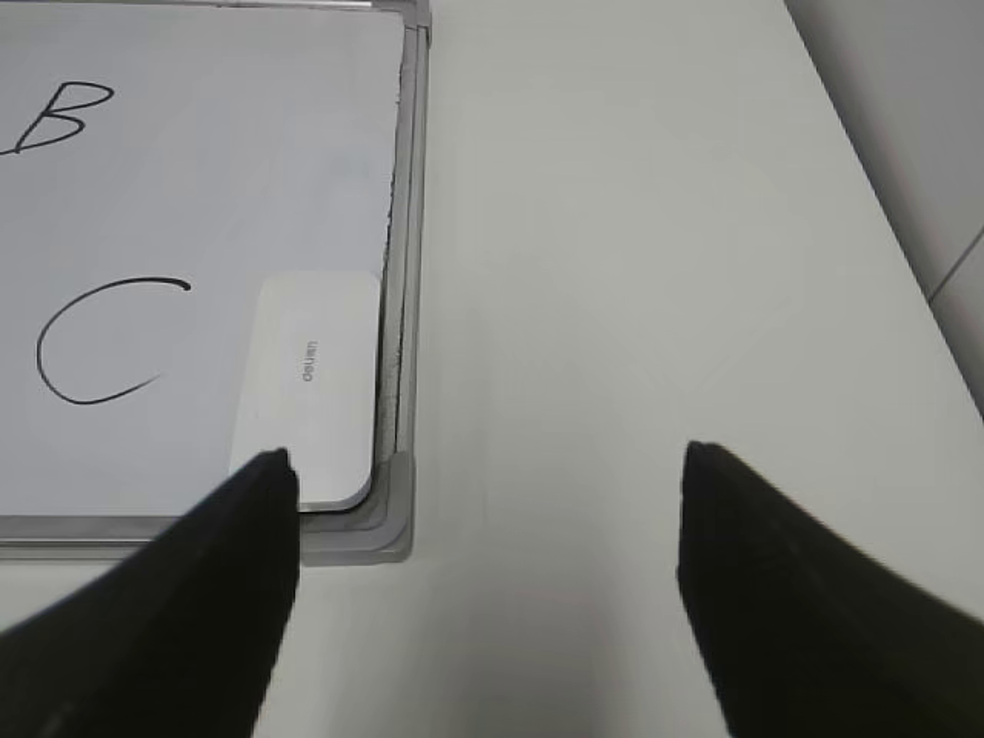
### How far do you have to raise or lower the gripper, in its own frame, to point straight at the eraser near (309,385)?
89 mm down

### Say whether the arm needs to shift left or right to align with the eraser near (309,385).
left

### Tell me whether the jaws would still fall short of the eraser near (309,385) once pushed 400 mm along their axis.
no

